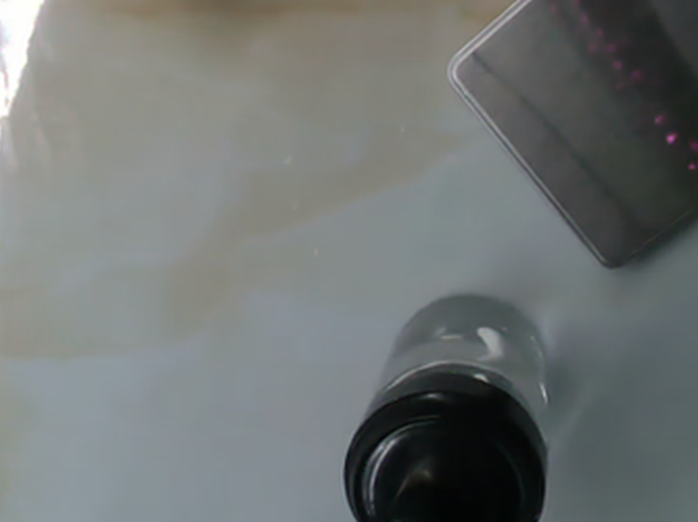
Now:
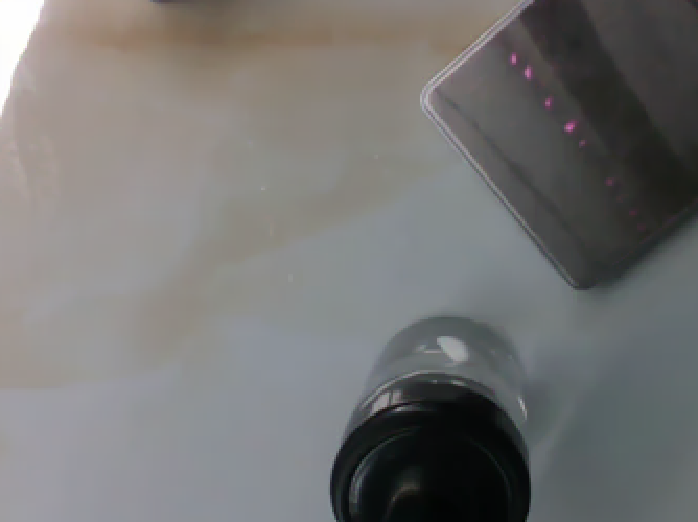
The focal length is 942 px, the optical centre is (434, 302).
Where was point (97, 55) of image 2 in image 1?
[115, 24]
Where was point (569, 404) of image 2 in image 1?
[596, 380]
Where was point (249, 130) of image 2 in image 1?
[271, 101]
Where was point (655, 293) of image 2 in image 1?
[686, 270]
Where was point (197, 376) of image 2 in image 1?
[223, 348]
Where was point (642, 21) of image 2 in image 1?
out of view
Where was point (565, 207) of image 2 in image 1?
[595, 184]
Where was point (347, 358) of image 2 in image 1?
[373, 332]
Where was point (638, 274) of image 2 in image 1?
[670, 251]
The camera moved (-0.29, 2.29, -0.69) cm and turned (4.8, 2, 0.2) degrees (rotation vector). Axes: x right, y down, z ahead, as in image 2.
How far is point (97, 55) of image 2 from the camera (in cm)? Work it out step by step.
In image 1: (115, 24)
Lens distortion: small
With the camera's turn undone = (115, 24) rotated by (-4.8, -2, -0.2) degrees = (84, 106)
Parallax in y = 106 - 55 = 51 px
Pixels from centre = 106 - 302 = -196 px
Depth = (focal length · move down - pixels from centre · move ahead) / parallax = (942 · 2.29 - (-196) · (-0.69)) / 51 = (2157.18 - 135.24) / 51 = 2021.94 / 51 = 39.6 cm
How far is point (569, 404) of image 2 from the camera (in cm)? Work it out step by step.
In image 1: (596, 380)
Lens distortion: small
With the camera's turn undone = (596, 380) rotated by (-4.8, -2, -0.2) degrees = (564, 459)
Parallax in y = 459 - 404 = 55 px
Pixels from centre = 459 - 302 = 157 px
Depth = (focal length · move down - pixels from centre · move ahead) / parallax = (942 · 2.29 - 157 · (-0.69)) / 55 = (2157.18 - (-108.33)) / 55 = 2265.51 / 55 = 41.2 cm
